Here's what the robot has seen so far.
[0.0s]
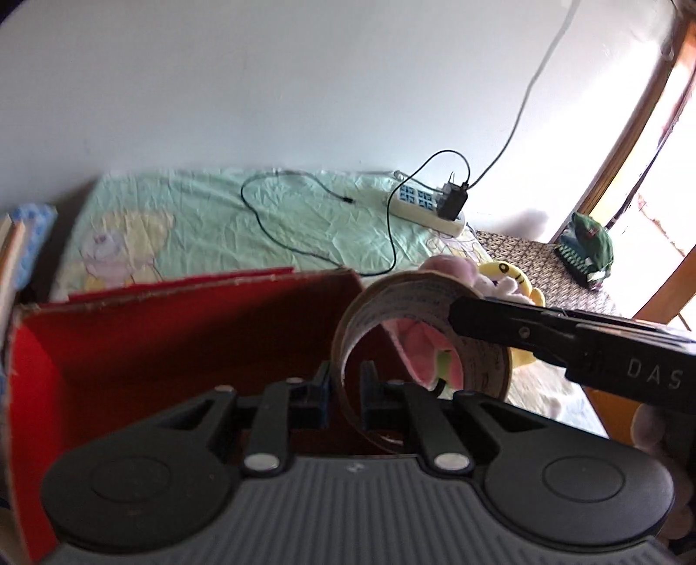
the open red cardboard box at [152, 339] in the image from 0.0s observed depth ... 22.8 cm
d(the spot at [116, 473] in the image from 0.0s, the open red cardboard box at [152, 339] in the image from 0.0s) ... 22.1 cm
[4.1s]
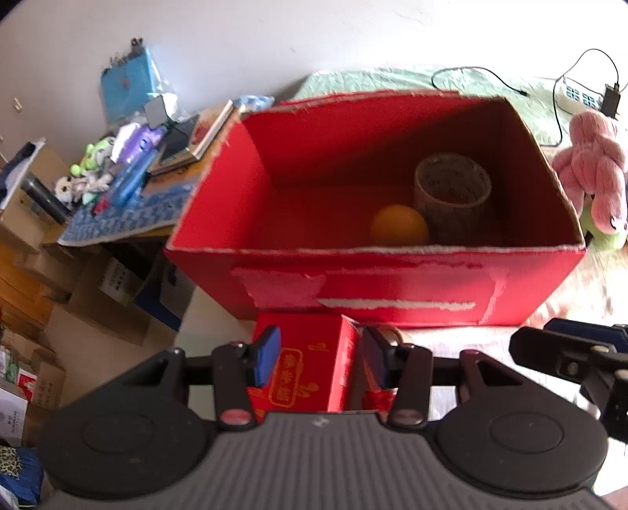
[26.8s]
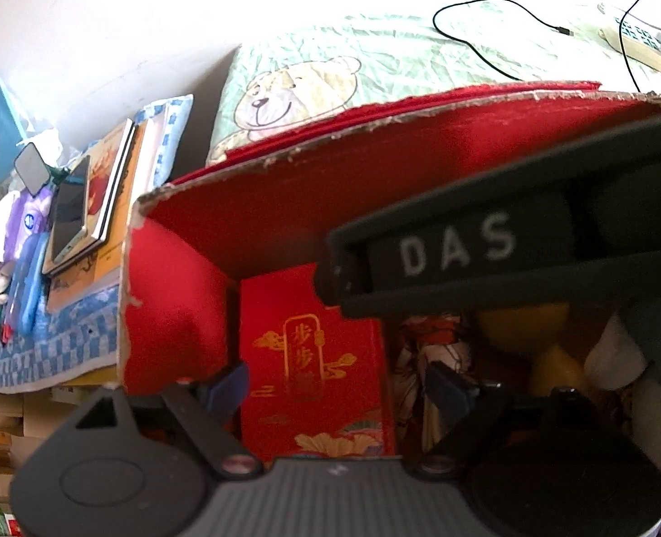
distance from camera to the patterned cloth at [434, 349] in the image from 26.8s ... 16.7 cm
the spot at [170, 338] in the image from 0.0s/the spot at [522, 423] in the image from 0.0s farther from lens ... the spot at [170, 338] in the image from 0.0s
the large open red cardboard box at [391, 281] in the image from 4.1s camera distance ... 18.4 cm
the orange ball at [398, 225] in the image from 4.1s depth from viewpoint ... 24.8 cm
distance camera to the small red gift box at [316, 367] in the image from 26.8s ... 16.9 cm
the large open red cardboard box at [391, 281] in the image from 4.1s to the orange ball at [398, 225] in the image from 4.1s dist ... 8.1 cm
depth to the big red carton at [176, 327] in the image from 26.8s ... 15.0 cm
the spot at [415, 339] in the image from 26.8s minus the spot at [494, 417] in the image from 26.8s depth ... 10.4 cm
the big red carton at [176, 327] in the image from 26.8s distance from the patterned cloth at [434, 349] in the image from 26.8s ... 13.3 cm
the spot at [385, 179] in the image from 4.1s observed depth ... 33.3 cm
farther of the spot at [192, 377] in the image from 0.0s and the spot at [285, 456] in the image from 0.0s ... the spot at [192, 377] in the image from 0.0s
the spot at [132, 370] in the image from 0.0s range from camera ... 23.6 cm
